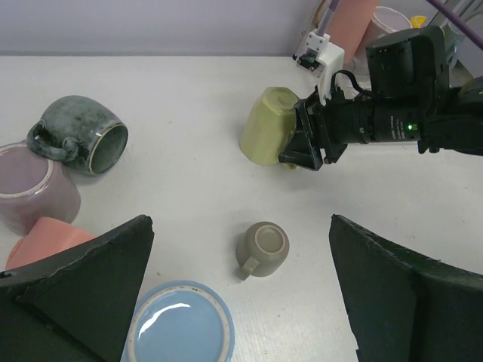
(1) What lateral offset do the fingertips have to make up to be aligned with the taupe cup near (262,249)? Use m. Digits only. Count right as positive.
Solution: +0.024
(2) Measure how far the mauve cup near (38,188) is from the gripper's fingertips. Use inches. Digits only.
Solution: 10.6
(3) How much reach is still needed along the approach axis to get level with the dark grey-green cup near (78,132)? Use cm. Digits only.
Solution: 18.8
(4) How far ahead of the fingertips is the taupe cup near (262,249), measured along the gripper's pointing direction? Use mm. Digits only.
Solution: 90
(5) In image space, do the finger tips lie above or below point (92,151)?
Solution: below
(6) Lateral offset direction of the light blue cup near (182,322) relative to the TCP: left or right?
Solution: left
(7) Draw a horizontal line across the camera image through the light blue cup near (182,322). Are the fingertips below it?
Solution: no
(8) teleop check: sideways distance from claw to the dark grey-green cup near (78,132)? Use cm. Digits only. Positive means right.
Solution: -19.8
